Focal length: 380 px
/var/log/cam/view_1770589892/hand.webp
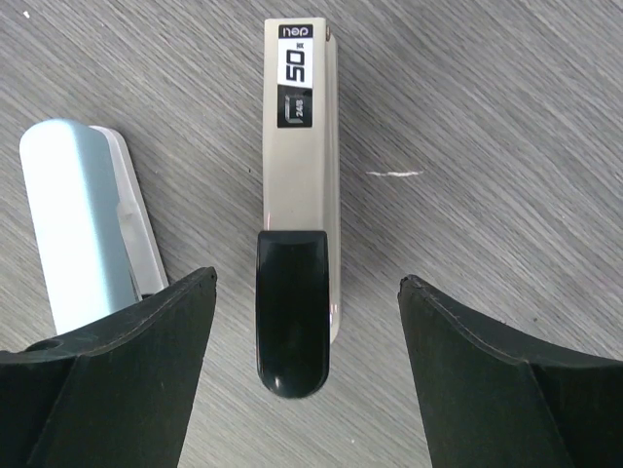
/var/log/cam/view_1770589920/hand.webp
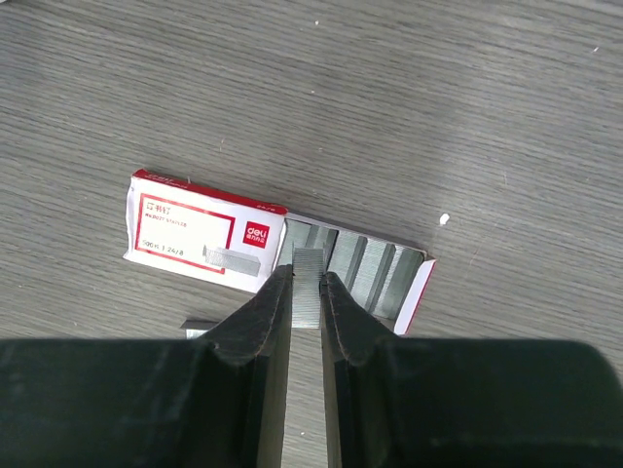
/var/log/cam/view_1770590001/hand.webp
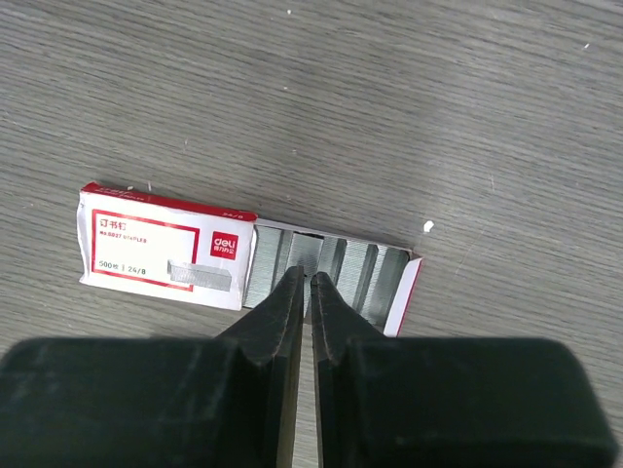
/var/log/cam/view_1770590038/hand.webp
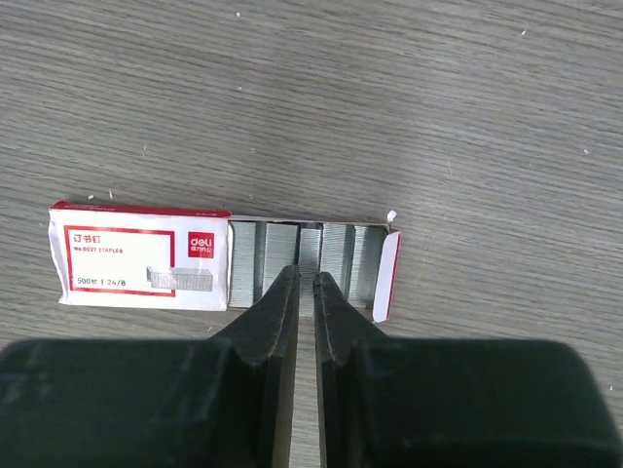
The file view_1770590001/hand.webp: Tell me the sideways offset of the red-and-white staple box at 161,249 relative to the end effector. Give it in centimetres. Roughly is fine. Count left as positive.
+6
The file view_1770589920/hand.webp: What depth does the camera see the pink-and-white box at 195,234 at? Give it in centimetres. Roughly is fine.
17
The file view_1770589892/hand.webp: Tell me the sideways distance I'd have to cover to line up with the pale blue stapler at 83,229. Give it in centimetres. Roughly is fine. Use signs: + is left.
+9
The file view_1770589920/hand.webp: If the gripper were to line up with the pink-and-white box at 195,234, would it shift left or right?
left
